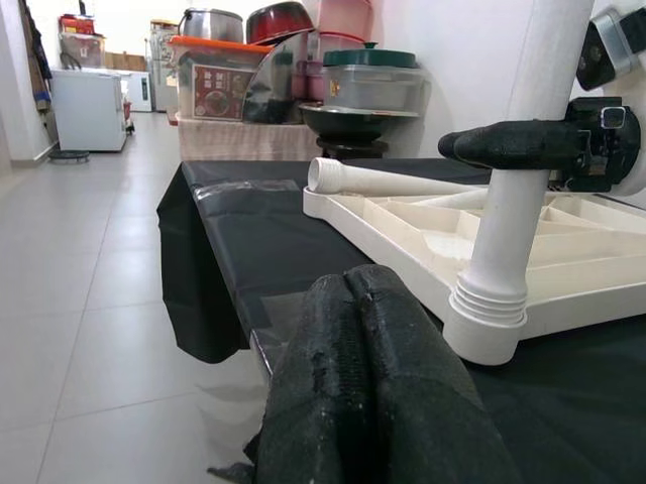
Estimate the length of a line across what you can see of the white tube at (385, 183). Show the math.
Real size ≈ 22.0 cm
Endpoints: (308, 174), (455, 192)
Size in pixels = √((455 − 308)² + (192 − 174)²) = 148 px
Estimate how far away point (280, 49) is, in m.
1.527
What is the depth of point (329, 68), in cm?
136.9
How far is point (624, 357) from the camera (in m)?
0.331
